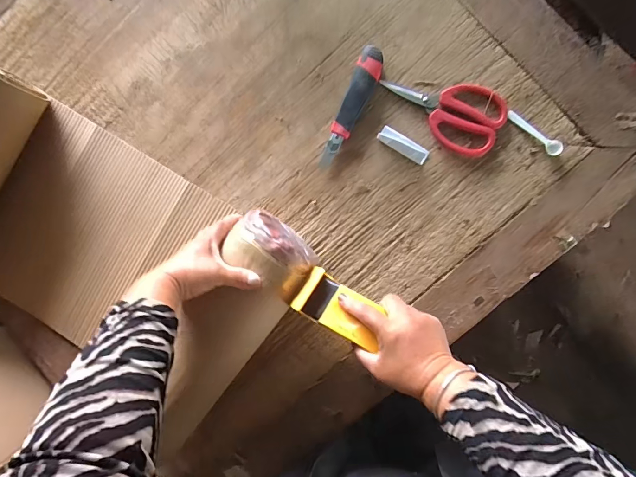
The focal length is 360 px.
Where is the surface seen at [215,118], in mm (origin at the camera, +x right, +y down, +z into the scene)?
(-165, -194, 583)

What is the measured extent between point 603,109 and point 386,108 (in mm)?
297

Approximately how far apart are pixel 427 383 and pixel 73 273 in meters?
0.587

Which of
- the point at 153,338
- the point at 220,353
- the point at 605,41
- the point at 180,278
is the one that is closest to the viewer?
the point at 153,338

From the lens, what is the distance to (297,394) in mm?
576

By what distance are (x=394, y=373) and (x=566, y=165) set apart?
1.279ft

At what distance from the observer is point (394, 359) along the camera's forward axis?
401mm

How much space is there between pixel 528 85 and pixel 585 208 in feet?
0.640

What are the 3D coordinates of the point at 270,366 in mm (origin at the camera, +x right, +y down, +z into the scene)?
(-78, 209, 588)

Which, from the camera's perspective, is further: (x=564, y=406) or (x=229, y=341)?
(x=564, y=406)

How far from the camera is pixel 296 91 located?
564 mm

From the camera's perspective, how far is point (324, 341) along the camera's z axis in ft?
1.893

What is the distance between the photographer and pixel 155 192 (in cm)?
59.1

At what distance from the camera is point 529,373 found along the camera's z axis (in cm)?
114.8

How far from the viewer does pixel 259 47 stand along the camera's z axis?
572 millimetres

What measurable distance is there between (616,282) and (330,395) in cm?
103.1

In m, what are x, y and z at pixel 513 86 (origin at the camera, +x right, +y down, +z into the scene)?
(0.280, -0.219, 0.517)

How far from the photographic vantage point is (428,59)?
0.538m

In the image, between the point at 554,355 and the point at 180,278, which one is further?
the point at 554,355

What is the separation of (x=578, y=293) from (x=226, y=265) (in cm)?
112.6

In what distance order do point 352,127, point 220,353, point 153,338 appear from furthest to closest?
point 352,127
point 220,353
point 153,338

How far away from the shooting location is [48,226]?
59.9cm

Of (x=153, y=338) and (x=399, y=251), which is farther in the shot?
(x=399, y=251)
